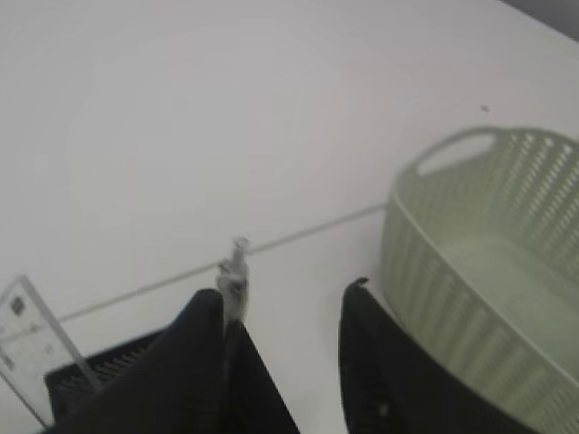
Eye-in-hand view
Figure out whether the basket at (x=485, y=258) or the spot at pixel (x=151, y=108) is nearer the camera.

The basket at (x=485, y=258) is the nearer one.

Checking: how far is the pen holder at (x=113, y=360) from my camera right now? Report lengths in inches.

Around 7.4 inches.

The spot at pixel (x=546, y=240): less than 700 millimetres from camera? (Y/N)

Y.

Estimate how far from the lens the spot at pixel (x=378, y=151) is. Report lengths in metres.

I'd say 0.462 metres.

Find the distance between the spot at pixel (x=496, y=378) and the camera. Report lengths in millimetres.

That's 252 millimetres.

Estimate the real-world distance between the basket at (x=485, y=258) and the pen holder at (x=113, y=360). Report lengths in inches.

Just about 11.2 inches.

